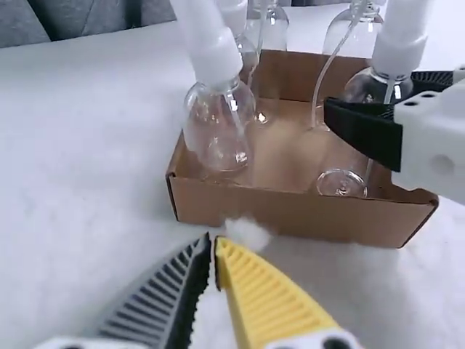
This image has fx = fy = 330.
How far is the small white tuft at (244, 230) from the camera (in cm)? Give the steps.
Real size ~ 3.2 cm
Edge pixels: (225, 220), (268, 243)
Size in the image = sqrt((268 - 225)**2 + (243 - 220)**2) = 49 px
Distance from the camera = focal length * real size / size in the image = 330 * 3.2 / 49 = 21.6 cm
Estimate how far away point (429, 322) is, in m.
0.19
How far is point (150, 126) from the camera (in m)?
0.30
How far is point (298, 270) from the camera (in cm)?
20.9
